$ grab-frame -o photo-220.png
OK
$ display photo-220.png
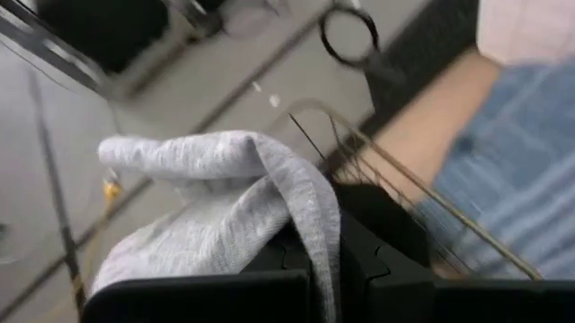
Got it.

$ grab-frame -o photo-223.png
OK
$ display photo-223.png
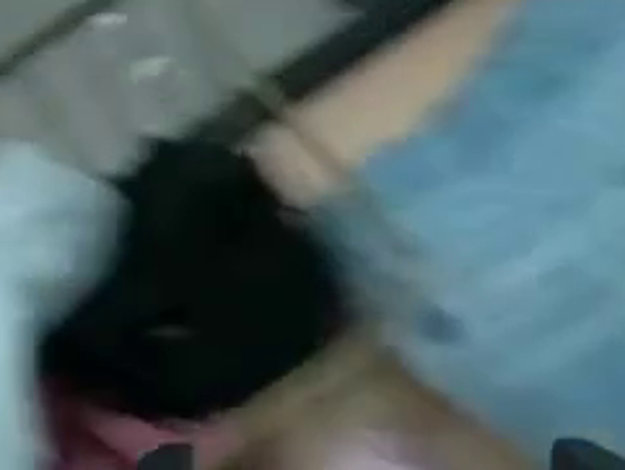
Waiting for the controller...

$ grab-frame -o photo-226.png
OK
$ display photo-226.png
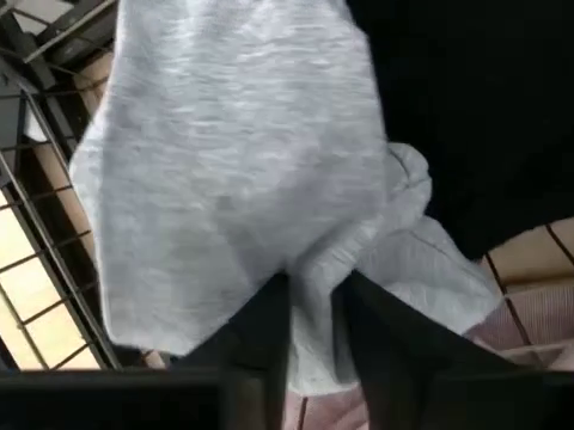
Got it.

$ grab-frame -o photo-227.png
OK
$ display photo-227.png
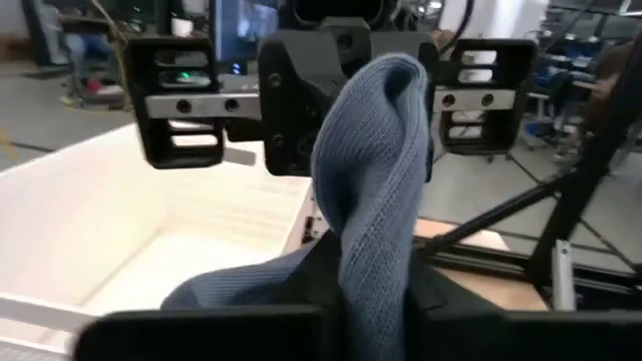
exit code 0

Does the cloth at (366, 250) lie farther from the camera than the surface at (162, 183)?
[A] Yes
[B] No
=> B
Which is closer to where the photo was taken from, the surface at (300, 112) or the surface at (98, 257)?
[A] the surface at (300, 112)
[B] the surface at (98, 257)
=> A
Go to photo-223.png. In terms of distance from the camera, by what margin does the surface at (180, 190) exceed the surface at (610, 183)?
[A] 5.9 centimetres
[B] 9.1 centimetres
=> A
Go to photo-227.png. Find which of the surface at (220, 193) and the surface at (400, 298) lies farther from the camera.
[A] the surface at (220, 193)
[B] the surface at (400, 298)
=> A
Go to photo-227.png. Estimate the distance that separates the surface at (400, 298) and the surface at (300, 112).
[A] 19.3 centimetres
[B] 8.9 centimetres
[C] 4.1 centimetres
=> B
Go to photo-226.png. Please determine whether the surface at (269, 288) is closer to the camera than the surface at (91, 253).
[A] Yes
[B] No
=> A
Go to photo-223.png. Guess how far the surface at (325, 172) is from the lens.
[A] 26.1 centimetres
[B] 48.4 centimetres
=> B
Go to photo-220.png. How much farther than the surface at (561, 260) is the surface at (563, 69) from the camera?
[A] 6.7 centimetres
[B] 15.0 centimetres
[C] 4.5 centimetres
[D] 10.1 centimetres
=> C
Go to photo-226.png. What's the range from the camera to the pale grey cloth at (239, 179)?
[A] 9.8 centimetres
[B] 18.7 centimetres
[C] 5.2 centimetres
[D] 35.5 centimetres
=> A
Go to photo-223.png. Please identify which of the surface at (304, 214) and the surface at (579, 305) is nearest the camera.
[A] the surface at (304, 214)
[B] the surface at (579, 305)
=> B
